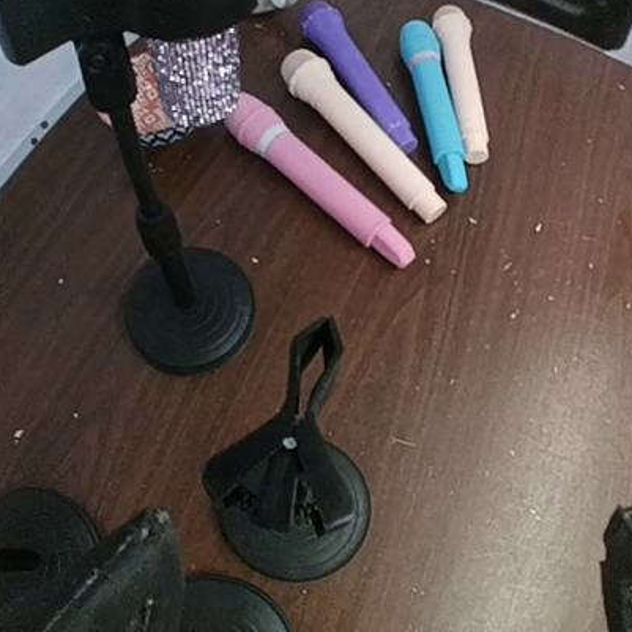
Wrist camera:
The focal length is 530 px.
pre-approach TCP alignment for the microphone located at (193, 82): left by 3.1 in, up by 2.9 in
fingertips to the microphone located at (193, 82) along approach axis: 5.5 in
